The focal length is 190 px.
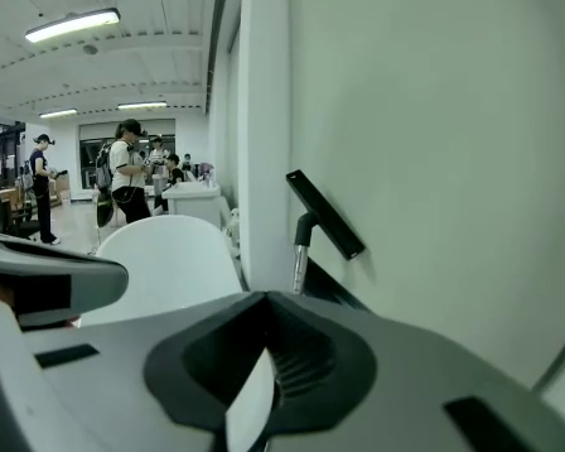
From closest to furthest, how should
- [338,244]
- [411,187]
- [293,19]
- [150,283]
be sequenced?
[411,187], [338,244], [293,19], [150,283]

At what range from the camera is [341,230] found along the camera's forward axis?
0.418 meters

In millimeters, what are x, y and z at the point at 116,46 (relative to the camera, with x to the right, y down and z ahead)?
(-2251, -2360, 1324)

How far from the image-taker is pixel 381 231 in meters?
0.356

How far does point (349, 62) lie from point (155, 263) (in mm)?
1290

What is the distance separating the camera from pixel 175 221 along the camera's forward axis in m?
1.167

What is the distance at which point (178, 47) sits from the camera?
1.690 metres

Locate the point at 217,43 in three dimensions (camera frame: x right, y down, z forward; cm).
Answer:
(-80.2, -228.4, 166.8)

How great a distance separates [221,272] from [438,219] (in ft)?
2.980

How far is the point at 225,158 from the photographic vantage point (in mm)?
2231

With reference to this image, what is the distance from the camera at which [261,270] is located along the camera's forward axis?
2.635 feet

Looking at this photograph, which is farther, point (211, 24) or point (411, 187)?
point (211, 24)

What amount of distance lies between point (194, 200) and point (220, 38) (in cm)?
200.1

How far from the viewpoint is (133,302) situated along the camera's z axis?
2.612 ft

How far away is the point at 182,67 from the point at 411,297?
4.227 meters

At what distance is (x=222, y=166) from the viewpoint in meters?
2.254

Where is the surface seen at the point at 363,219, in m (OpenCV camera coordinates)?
(0.174, -0.012, 0.396)

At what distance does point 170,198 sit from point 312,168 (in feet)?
4.596

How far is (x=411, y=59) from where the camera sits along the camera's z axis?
0.216 m

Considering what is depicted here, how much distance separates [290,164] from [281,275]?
18.78 inches

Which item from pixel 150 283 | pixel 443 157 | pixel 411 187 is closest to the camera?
pixel 443 157

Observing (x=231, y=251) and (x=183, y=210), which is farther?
(x=183, y=210)
